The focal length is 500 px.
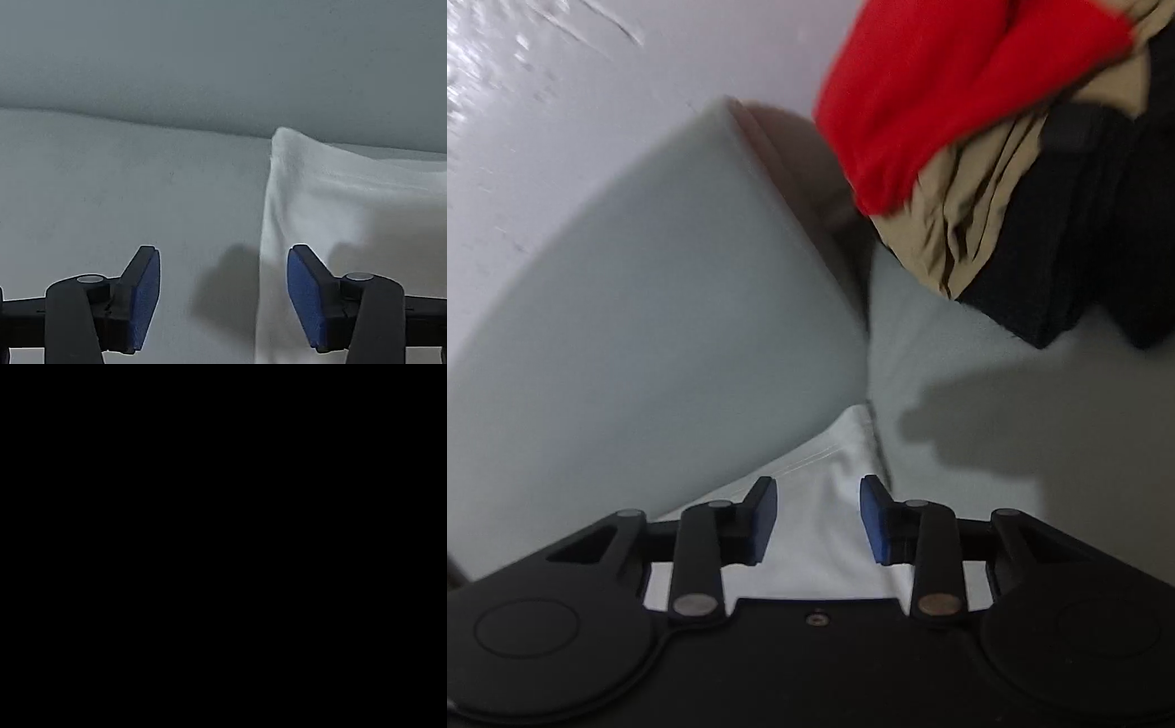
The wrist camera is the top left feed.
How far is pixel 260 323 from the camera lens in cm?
19.6

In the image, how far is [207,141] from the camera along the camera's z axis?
26.9cm

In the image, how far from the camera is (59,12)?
0.28 meters

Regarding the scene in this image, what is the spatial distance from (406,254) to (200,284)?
96 millimetres

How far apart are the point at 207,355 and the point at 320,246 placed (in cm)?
7.2

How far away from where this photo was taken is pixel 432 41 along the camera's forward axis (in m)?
0.27

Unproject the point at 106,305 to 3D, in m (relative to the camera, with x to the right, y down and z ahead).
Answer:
(-0.025, 0.026, 0.100)

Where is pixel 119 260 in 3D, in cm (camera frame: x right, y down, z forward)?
(-4.6, 3.5, 21.5)

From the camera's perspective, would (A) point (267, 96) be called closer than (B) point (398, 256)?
No

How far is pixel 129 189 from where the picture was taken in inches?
9.60

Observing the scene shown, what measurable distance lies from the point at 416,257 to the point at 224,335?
0.10m

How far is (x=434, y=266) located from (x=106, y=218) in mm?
156

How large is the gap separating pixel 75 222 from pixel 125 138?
0.206 feet

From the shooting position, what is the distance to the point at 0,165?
0.824ft

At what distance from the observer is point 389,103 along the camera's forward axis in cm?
28.4

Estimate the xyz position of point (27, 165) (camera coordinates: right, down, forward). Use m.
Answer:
(-0.105, -0.007, 0.252)

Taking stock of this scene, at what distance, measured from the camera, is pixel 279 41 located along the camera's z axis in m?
0.28

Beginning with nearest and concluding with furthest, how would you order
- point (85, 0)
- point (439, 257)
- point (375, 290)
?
point (375, 290), point (439, 257), point (85, 0)

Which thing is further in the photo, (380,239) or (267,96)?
(267,96)

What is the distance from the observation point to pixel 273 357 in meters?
0.18

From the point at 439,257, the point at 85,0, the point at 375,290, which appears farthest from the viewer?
the point at 85,0

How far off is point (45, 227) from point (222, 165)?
9.5 cm

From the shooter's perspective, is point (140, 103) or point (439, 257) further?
point (140, 103)
